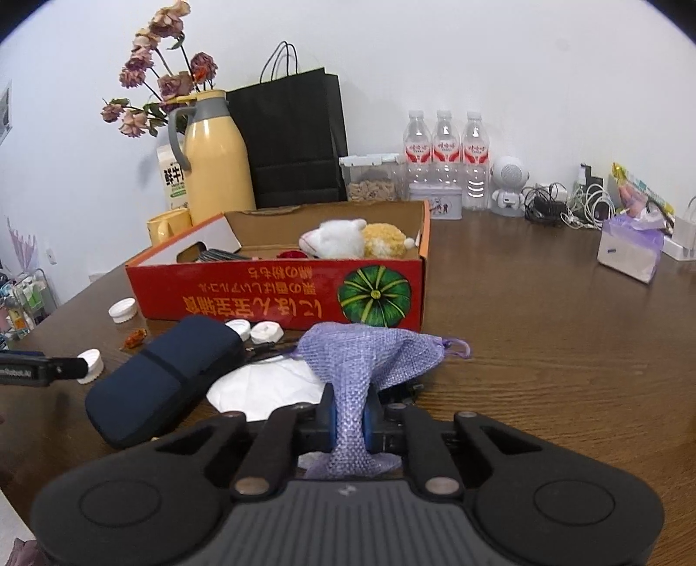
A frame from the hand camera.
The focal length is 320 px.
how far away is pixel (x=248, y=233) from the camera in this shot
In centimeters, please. around 50.6 cm
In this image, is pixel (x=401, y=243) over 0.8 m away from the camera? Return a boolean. false
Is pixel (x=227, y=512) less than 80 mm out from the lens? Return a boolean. true
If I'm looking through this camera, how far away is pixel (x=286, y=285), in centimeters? around 26.9 cm
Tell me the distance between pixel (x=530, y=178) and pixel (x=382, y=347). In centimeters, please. around 71.2 cm
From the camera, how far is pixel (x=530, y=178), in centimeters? around 61.8 cm
